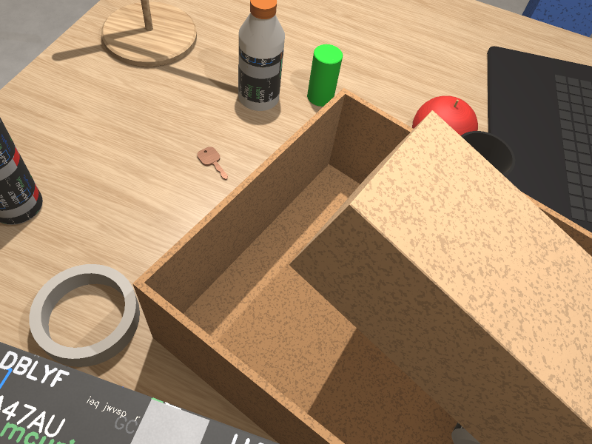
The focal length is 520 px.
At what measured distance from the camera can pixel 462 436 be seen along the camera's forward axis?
437mm

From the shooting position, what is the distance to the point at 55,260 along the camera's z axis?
1.788 ft

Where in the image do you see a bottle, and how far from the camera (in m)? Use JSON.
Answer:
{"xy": [260, 56], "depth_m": 0.615}

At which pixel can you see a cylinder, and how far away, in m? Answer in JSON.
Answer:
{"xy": [324, 74], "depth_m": 0.658}

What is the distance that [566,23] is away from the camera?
178.7cm

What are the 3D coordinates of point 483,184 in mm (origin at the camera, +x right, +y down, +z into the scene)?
(134, -27, 373)

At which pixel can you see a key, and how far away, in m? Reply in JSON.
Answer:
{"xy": [211, 160], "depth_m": 0.633}

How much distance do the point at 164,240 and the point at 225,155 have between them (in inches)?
5.43

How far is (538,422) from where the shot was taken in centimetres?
33.1

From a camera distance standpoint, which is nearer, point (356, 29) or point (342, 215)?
point (342, 215)

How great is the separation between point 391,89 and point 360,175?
18.2 cm

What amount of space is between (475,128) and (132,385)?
0.477 meters

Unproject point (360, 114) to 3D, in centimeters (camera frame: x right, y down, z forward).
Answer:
(6.9, -11.5, 55.6)

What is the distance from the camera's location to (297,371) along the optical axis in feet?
1.650

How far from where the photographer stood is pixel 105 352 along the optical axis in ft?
1.572

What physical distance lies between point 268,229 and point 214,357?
0.211m

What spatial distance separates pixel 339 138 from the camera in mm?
603

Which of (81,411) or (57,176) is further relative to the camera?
(57,176)

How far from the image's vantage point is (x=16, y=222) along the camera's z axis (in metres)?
0.556

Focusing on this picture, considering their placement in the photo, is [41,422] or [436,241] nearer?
[41,422]
